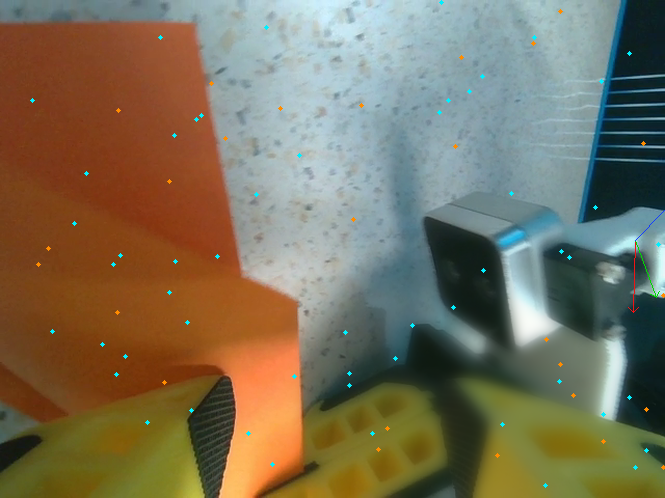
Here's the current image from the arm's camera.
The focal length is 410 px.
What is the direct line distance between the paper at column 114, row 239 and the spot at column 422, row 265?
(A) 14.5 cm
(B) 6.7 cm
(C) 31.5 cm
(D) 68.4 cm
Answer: A
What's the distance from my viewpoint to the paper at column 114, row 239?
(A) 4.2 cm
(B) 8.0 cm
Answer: B
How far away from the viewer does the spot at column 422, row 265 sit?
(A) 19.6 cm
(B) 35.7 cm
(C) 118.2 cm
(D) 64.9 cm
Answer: A
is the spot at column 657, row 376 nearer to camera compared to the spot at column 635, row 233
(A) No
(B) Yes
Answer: A
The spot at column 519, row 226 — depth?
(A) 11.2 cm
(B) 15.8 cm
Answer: A
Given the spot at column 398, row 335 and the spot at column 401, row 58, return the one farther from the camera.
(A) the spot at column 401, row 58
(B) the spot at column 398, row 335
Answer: B
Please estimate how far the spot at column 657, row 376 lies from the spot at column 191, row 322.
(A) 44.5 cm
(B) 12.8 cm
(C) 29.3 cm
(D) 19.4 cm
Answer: D
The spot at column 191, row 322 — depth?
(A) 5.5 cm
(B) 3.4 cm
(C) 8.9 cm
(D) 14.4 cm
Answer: C
